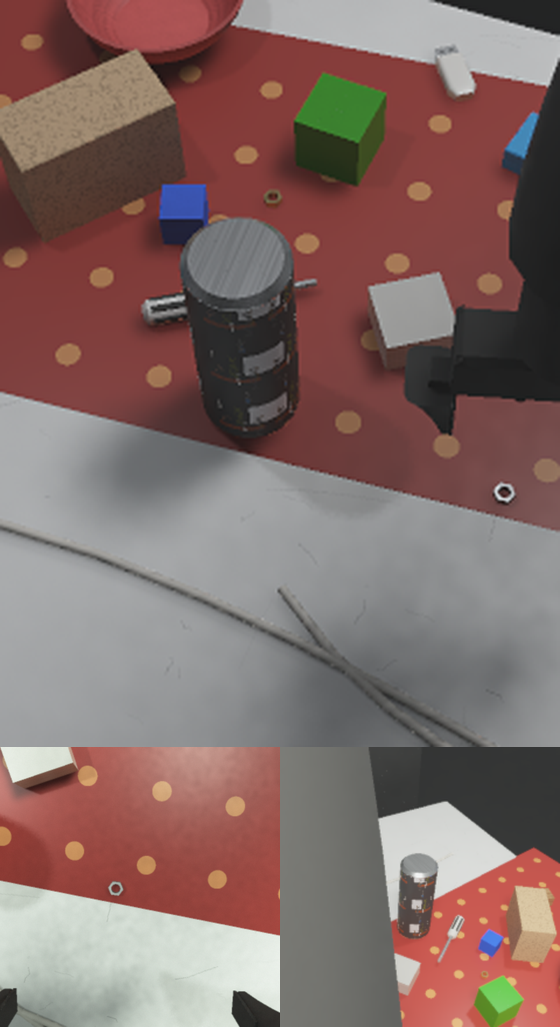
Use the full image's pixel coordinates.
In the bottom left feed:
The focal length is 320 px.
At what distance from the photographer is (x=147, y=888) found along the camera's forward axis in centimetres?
23.7

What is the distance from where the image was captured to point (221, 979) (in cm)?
25.1

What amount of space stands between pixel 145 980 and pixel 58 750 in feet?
0.58

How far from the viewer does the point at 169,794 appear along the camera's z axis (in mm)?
228

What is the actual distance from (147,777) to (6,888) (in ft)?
0.43

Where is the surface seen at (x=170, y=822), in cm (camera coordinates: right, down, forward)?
(2.2, -4.7, 23.1)

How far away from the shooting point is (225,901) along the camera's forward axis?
24.1cm

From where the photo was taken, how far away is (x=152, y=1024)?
0.25m

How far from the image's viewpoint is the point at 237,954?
24.9 cm

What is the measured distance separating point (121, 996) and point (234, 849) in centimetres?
14.2

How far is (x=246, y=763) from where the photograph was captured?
0.745ft

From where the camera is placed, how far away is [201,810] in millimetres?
230

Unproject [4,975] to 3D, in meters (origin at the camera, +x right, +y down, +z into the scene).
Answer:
(-0.107, 0.069, 0.242)
